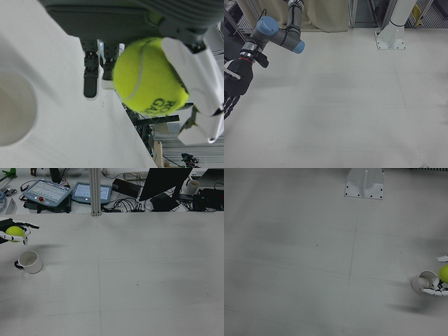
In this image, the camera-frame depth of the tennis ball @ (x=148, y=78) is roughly 10.9 centimeters.
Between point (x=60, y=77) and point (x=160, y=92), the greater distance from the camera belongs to point (x=60, y=77).
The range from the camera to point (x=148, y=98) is 11.3 centimeters.
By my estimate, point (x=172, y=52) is 8.3 centimeters from the camera.
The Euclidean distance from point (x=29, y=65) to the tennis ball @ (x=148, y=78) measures 30.6 centimeters.
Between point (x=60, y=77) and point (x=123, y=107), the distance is 48.6 centimeters.
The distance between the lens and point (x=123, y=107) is 84.7 centimeters.
